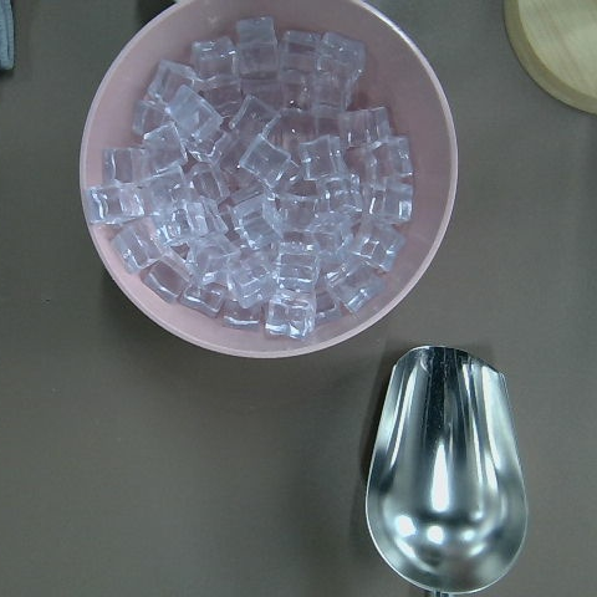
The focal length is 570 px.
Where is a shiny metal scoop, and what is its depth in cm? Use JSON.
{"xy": [445, 484], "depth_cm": 36.5}
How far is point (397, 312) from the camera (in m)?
0.391
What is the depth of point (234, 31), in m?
0.332
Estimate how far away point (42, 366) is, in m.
0.418
